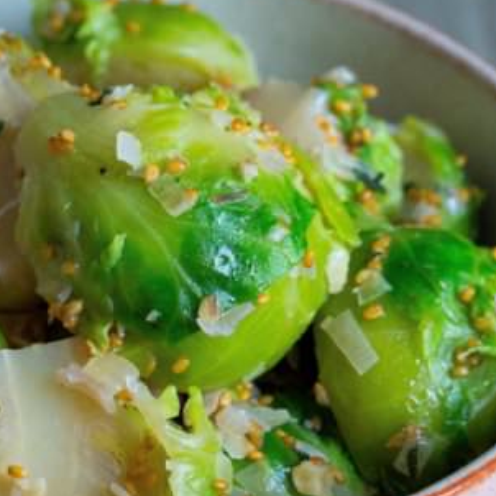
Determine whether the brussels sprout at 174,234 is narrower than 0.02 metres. no
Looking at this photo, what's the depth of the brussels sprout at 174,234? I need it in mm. 249 millimetres
